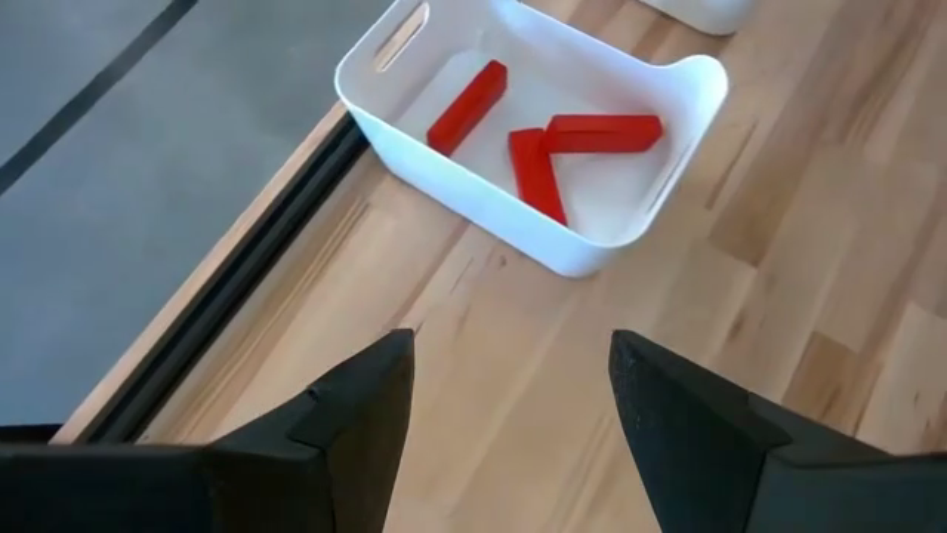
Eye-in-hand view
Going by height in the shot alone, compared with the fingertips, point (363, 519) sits lower.
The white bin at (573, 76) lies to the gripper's right.
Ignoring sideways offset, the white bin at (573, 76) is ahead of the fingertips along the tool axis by 10.7 inches.
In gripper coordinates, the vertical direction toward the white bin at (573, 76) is up.
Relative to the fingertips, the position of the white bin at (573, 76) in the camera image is higher.
